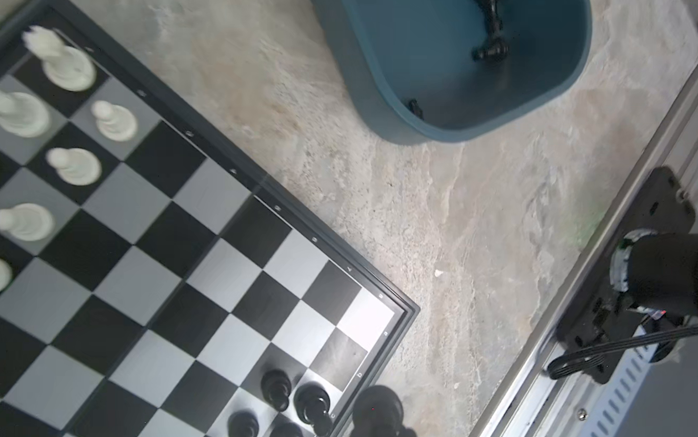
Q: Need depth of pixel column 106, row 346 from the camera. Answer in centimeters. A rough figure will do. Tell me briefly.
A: The depth of pixel column 106, row 346 is 18 cm.
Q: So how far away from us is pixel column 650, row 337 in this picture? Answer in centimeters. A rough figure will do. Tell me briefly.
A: Seen from the camera, pixel column 650, row 337 lies at a depth of 27 cm.
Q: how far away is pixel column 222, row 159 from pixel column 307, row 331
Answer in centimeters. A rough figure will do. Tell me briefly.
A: Straight-line distance, pixel column 307, row 331 to pixel column 222, row 159: 10 cm.
